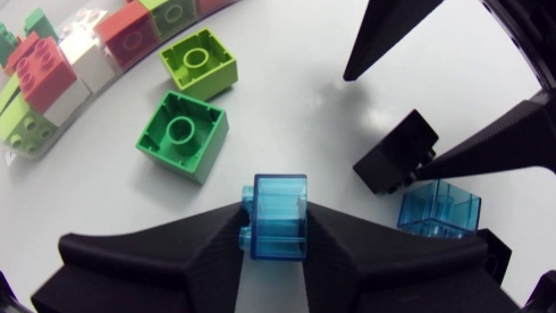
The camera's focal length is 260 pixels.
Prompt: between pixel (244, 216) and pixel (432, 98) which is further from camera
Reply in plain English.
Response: It would be pixel (432, 98).

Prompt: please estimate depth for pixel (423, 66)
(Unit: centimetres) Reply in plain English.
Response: Its depth is about 16.0 cm.

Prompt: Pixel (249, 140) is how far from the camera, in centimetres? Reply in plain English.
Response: Close to 13.1 cm.

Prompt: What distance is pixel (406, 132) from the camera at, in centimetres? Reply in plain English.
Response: That's 10.5 cm.

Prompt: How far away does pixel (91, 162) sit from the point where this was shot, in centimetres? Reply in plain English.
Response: The camera is 11.9 cm from pixel (91, 162).

